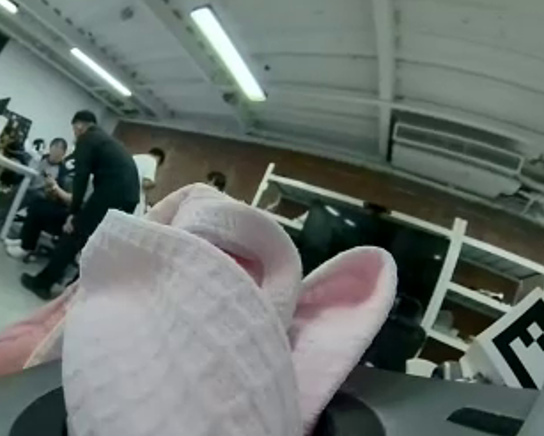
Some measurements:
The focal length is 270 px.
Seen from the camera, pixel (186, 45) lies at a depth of 2.56 metres.
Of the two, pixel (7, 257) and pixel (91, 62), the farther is pixel (91, 62).
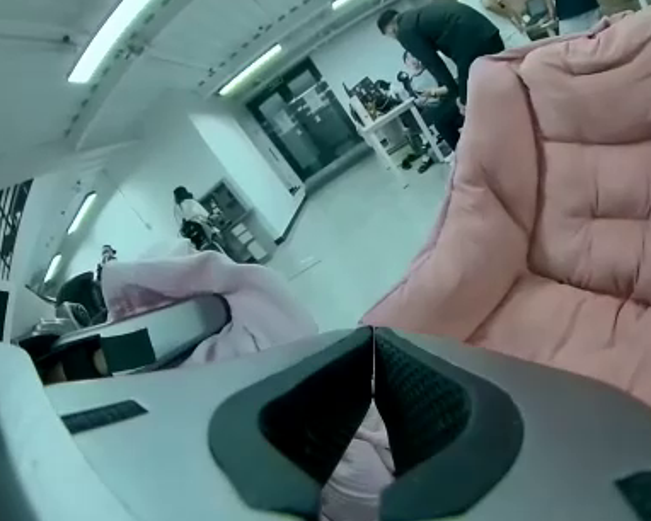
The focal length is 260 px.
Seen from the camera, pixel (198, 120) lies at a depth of 3.37 metres.
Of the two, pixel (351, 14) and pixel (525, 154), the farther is pixel (351, 14).
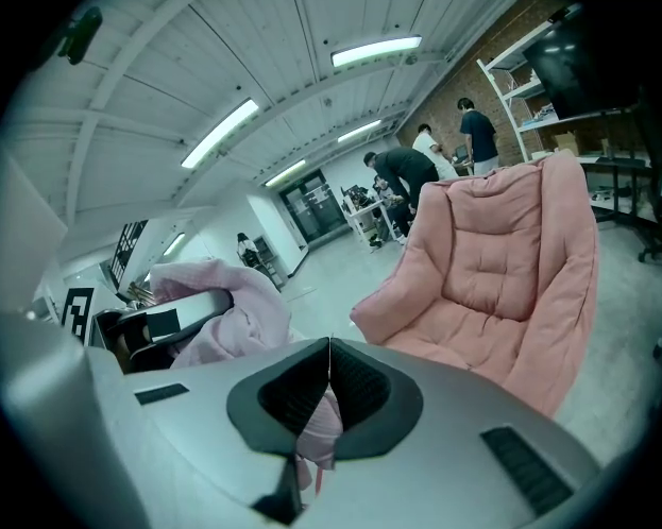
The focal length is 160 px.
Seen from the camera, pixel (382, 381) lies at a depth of 0.06 metres.
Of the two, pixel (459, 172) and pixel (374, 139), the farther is pixel (374, 139).
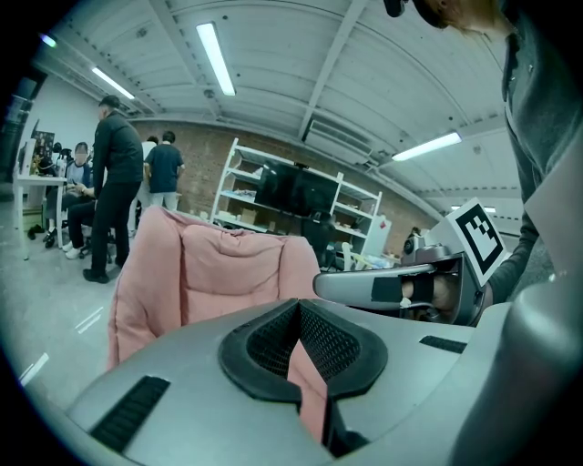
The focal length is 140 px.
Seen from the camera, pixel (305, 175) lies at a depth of 2.17 metres.
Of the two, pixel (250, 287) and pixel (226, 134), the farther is pixel (226, 134).
